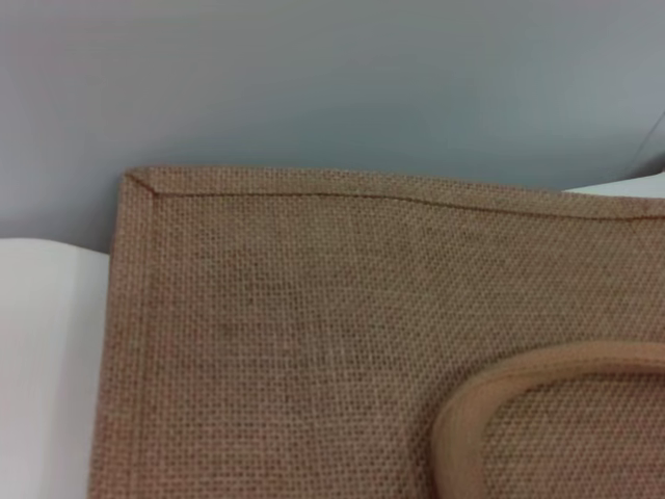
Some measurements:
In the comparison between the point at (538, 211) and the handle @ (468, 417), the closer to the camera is the handle @ (468, 417).
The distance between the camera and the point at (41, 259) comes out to 26.2cm.
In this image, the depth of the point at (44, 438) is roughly 21.6cm.
